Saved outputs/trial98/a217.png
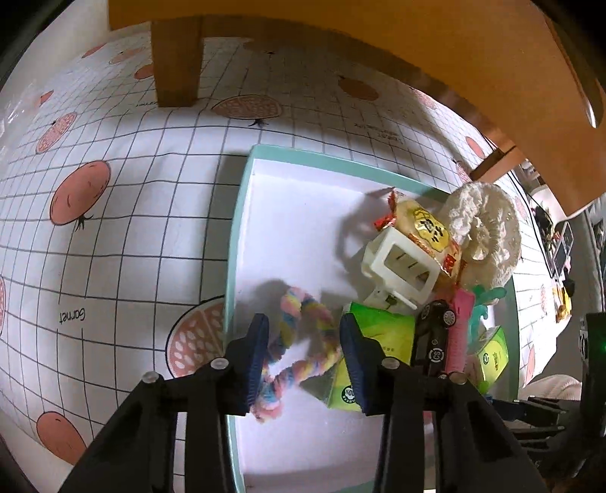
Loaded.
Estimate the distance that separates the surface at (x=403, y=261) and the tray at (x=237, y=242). ~10.4 cm
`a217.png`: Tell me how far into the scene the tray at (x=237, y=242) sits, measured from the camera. ~12.5 cm
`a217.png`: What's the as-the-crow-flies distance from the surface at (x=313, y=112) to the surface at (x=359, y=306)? ~20.4 cm
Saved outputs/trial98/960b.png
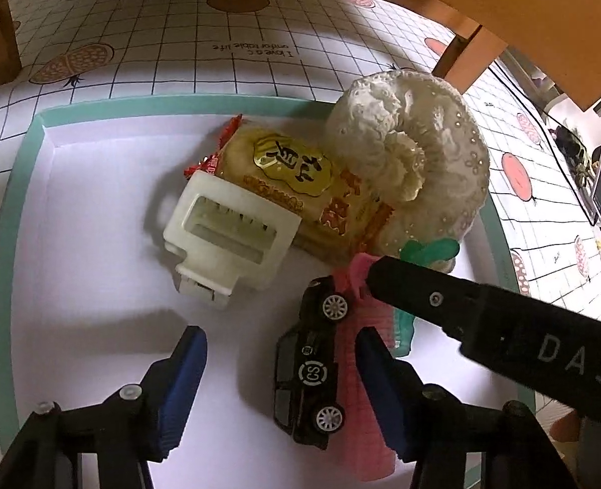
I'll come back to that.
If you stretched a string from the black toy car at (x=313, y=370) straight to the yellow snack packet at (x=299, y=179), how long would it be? ~8.6 cm
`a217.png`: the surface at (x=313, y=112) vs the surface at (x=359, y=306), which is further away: the surface at (x=313, y=112)
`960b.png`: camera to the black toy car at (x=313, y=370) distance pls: ~10.9 cm
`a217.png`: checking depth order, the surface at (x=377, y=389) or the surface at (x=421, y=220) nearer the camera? the surface at (x=377, y=389)
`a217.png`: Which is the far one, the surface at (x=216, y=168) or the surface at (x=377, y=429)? the surface at (x=216, y=168)
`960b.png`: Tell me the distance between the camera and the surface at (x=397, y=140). ~16.1 cm
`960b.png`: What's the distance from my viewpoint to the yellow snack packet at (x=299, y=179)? ~14.5 cm
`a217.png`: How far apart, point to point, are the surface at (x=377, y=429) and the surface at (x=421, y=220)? ~15.9 cm
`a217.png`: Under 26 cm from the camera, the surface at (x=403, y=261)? yes
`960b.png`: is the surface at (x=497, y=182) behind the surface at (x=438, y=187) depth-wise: yes
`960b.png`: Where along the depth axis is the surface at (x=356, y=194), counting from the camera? ~15.0 cm
